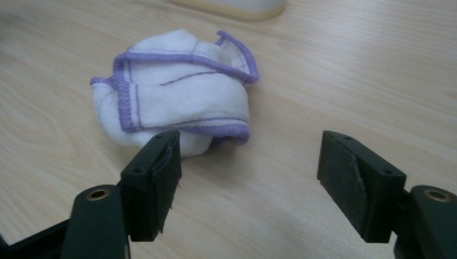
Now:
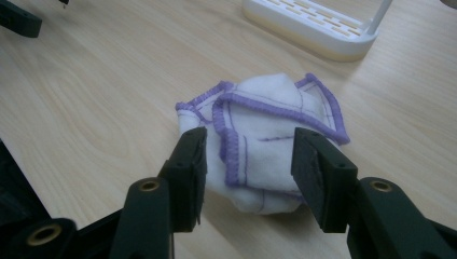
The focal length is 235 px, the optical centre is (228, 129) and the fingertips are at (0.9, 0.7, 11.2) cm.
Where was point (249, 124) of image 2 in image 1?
[145, 75]
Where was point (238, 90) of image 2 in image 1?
[134, 48]
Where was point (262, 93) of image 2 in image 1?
[155, 46]
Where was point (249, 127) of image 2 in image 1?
[145, 78]
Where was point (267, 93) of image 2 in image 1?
[160, 45]
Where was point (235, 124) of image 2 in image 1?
[133, 79]
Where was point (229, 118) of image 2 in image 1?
[128, 75]
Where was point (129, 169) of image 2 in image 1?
[58, 152]
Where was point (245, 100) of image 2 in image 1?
[138, 55]
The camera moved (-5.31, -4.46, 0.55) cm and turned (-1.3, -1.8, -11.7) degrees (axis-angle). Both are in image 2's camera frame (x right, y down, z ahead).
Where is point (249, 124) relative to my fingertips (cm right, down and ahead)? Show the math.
In image 1: (145, 75)
Lens distortion: small
With the camera's turn undone = (145, 75) rotated by (1.3, 1.8, 11.7) degrees = (166, 55)
Disparity in x = 166 - 249 = -83 px
Pixels from centre = 166 - 228 = -62 px
Depth = (focal length · move right - pixels from centre · move ahead) / disparity = (235 · (-5.31) - (-62) · 0.55) / (-83) = (-1247.85 - (-34.1)) / (-83) = -1213.75 / (-83) = 14.6 cm
Right of the camera = (x - centre x) · depth / focal length = (249 - 228) · 14.6 / 235 = 1.3 cm
Down from the camera = (y - centre y) · depth / focal length = (124 - 129) · 14.6 / 235 = -0.3 cm
Offset = (right, down, depth) - fingertips = (1.3, -0.3, 14.6) - (0.9, 0.7, 11.2) = (0.4, -1.0, 3.4) cm
Would closing now pinch that exact spot? no
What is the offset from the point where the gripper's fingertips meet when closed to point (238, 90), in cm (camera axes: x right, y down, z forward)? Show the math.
In image 1: (134, 48)
Lens distortion: small
With the camera's turn undone = (134, 48) rotated by (1.3, 1.8, 11.7) degrees = (160, 26)
Disparity in x = 160 - 238 = -78 px
Pixels from centre = 160 - 228 = -68 px
Depth = (focal length · move right - pixels from centre · move ahead) / disparity = (235 · (-5.31) - (-68) · 0.55) / (-78) = (-1247.85 - (-37.4)) / (-78) = -1210.45 / (-78) = 15.5 cm
Right of the camera = (x - centre x) · depth / focal length = (238 - 228) · 15.5 / 235 = 0.7 cm
Down from the camera = (y - centre y) · depth / focal length = (90 - 129) · 15.5 / 235 = -2.6 cm
Offset = (right, down, depth) - fingertips = (0.7, -2.6, 15.5) - (0.9, 0.7, 11.2) = (-0.2, -3.3, 4.3) cm
Would closing now pinch that exact spot? no
